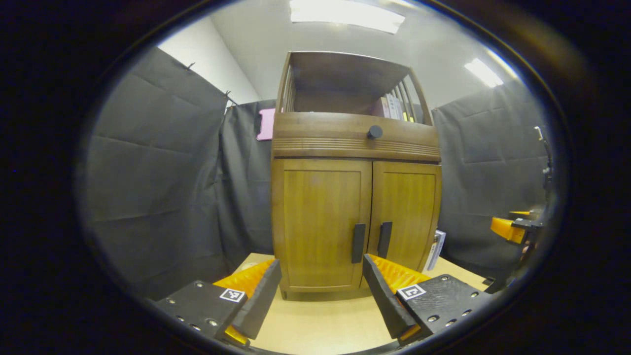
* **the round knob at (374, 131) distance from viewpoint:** 48 cm
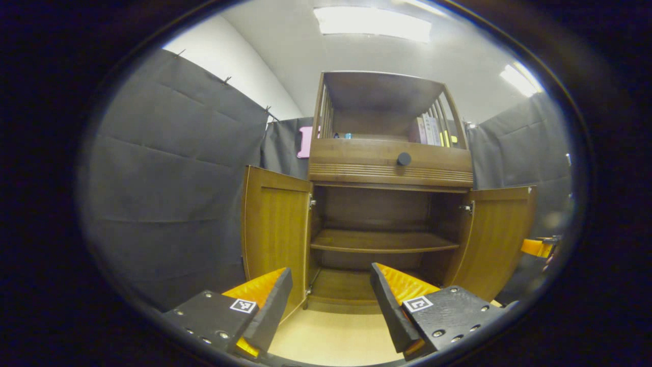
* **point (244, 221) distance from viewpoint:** 26 cm
